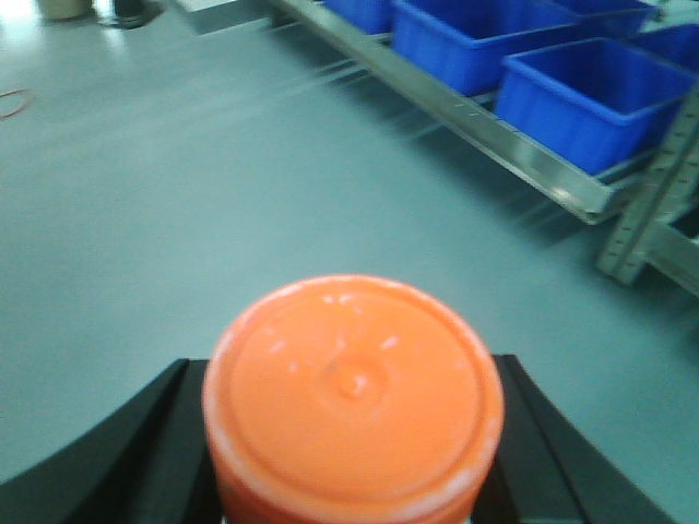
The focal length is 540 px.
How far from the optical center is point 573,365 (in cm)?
129.7

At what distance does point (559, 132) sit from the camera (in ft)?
5.248

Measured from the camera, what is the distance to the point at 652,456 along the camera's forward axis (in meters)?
1.153

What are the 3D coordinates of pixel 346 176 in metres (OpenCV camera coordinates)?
(0.045, -0.209, 1.829)

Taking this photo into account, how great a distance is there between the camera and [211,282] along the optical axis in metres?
1.445

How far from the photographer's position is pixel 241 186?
1.752 meters

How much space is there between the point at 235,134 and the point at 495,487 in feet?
6.483

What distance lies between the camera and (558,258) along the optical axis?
158.0 centimetres

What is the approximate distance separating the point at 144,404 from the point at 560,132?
1.693 m

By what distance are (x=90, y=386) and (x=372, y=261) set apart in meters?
0.792

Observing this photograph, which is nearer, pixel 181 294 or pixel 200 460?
pixel 200 460

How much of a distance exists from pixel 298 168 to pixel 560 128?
32.60 inches

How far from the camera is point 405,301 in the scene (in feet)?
0.330

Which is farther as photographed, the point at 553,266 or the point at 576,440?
the point at 553,266

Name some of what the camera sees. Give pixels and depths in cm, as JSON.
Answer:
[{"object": "orange round-topped cylinder", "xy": [352, 382], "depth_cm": 8.7}]

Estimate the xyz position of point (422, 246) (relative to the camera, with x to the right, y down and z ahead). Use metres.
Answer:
(0.264, 0.026, 1.603)

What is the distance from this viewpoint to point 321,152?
75.65 inches

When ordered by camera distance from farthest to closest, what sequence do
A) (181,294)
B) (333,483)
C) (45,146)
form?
(45,146), (181,294), (333,483)
